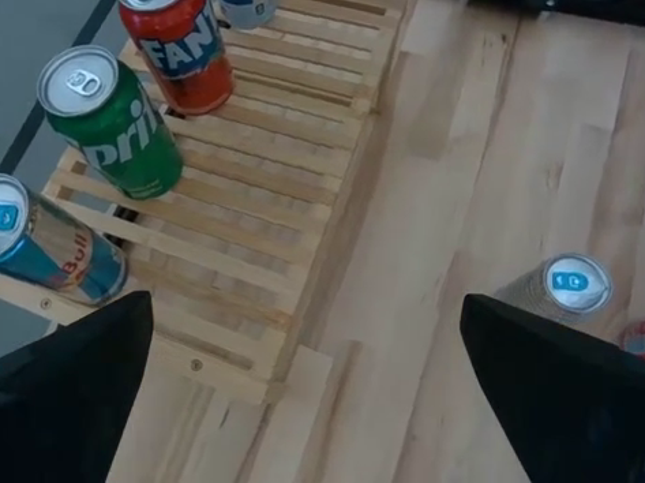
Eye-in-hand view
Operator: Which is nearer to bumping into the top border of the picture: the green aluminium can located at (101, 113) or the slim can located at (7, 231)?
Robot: the green aluminium can
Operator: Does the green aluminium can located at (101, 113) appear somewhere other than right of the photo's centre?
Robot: yes
